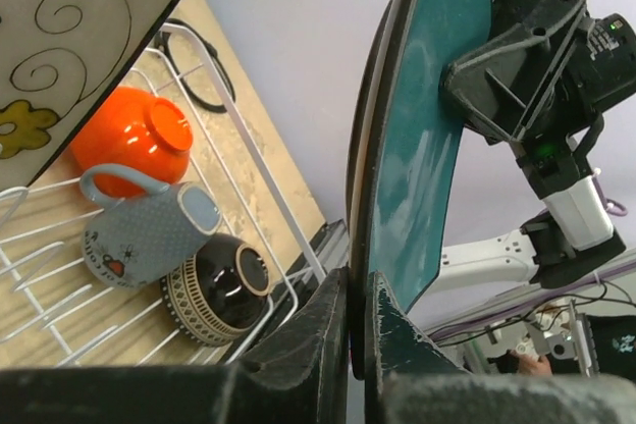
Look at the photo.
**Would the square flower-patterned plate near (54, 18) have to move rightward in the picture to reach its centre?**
yes

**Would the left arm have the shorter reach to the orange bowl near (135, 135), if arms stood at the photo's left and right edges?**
yes

